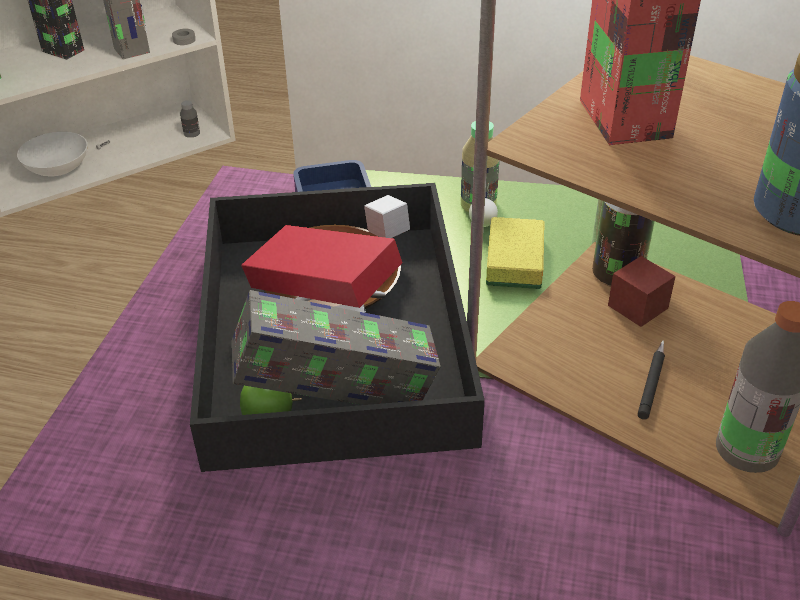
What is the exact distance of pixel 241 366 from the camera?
955 mm

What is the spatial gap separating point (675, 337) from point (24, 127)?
82.26 inches

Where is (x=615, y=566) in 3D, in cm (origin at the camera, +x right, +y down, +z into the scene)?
(20.7, 25.6, 91.6)

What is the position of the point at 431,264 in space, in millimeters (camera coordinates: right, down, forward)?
(42, -47, 1261)

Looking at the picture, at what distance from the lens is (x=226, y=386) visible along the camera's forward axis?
1.097 m

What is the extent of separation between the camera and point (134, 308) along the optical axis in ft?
3.969

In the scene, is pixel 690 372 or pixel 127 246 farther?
pixel 127 246

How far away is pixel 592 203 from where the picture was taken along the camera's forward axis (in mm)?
1366

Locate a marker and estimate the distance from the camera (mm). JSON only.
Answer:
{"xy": [651, 383], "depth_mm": 1069}

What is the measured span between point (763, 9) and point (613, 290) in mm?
592

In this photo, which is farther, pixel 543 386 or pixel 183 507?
pixel 543 386

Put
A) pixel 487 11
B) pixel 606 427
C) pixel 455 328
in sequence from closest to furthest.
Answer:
pixel 487 11 → pixel 606 427 → pixel 455 328

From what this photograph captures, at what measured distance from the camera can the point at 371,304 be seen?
1.150m

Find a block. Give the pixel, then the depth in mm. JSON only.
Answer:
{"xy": [641, 291], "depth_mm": 1129}

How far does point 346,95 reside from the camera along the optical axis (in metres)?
1.718

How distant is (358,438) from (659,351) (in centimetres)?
37.3

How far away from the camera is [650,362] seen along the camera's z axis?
111.2cm

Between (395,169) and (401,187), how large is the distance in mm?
536

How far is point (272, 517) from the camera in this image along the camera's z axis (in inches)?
37.96
